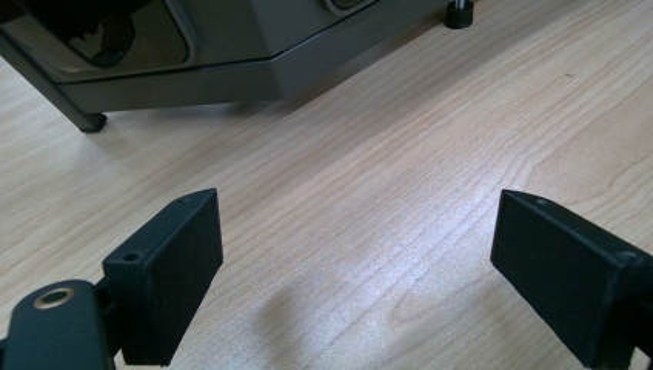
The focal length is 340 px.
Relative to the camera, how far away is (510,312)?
136mm

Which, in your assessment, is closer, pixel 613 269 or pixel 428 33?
pixel 613 269

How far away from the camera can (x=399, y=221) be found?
17.0cm

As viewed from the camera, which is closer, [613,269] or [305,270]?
[613,269]

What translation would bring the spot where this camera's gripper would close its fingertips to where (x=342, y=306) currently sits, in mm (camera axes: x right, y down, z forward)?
(-2, 46, 36)

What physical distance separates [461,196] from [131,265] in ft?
0.503

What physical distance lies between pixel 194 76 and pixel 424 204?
0.154 m

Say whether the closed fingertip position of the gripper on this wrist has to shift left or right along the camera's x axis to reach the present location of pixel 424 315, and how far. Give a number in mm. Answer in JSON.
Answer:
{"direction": "right", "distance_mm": 32}

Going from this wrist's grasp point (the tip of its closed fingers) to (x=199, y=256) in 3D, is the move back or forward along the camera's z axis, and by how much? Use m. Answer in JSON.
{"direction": "back", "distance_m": 0.027}

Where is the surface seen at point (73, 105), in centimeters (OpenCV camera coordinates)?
(-18.4, -5.8, 24.2)

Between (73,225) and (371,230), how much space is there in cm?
18.3

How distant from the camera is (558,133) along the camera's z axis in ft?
0.612

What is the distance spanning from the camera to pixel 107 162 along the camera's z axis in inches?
9.35

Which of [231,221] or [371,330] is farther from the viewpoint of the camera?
[231,221]

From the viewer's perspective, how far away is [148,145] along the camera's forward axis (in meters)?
0.242

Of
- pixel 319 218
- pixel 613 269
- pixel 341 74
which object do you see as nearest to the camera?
pixel 613 269

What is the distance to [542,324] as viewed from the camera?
0.131 metres

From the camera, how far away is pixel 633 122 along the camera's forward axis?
0.596 ft

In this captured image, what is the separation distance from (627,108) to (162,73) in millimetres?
274

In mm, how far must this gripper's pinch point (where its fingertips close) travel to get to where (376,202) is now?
68

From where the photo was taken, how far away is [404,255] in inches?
6.25

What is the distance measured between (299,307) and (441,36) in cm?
22.9

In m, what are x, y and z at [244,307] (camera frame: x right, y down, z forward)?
(-0.039, 0.057, 0.157)

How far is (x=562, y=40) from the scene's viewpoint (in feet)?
0.767

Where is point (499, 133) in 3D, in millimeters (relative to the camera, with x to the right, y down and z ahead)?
(101, -30, 193)

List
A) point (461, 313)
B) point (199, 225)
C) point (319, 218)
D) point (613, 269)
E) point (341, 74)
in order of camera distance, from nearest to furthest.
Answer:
point (613, 269) → point (199, 225) → point (461, 313) → point (319, 218) → point (341, 74)
